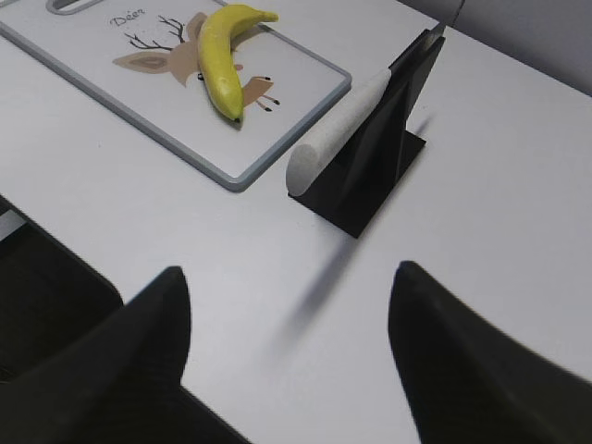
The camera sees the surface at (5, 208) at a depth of 0.38m.
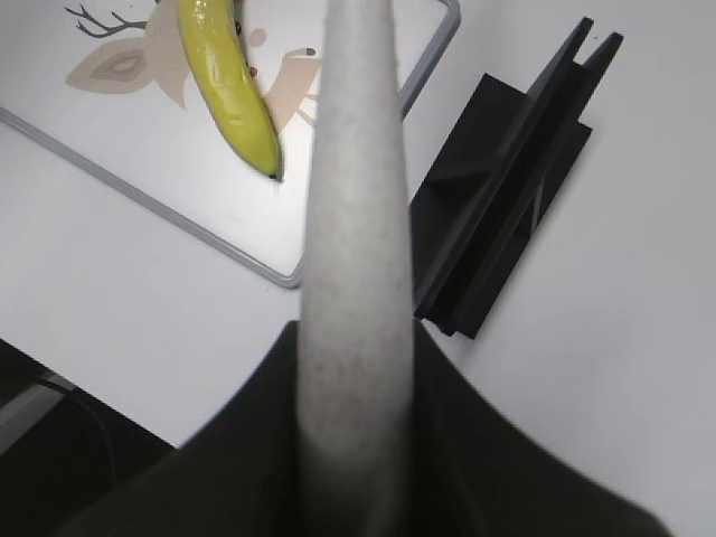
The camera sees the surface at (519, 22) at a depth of 0.36m.
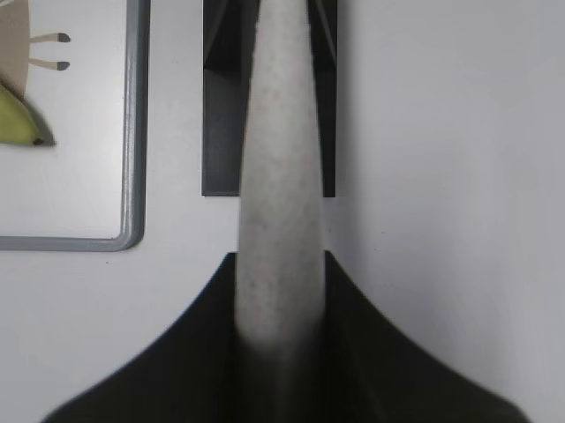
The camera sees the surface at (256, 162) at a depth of 0.09m.
